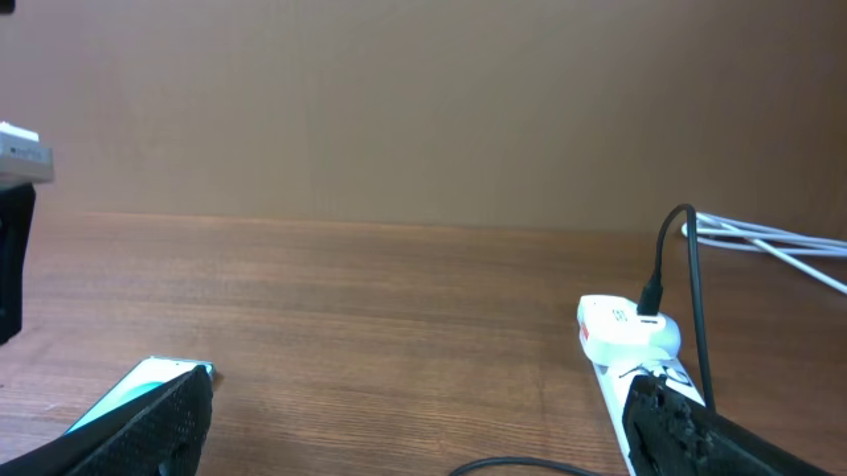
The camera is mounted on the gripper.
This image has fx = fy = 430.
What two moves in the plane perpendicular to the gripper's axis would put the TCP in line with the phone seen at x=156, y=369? Go 219 mm to the left and 176 mm down.
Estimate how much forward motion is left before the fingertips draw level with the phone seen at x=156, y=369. About 202 mm along the axis.
